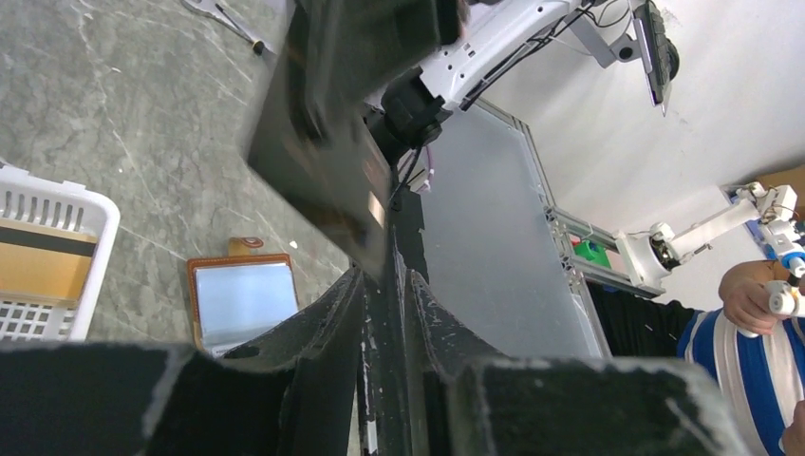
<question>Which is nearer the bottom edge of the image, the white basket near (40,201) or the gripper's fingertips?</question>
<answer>The gripper's fingertips</answer>
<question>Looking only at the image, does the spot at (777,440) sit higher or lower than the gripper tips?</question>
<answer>Lower</answer>
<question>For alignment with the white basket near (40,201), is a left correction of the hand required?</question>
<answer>Yep</answer>
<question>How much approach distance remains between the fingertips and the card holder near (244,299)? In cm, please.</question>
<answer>11.3 cm</answer>
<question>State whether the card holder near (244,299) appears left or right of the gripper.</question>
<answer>Left</answer>
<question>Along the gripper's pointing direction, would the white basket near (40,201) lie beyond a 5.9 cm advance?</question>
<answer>Yep</answer>
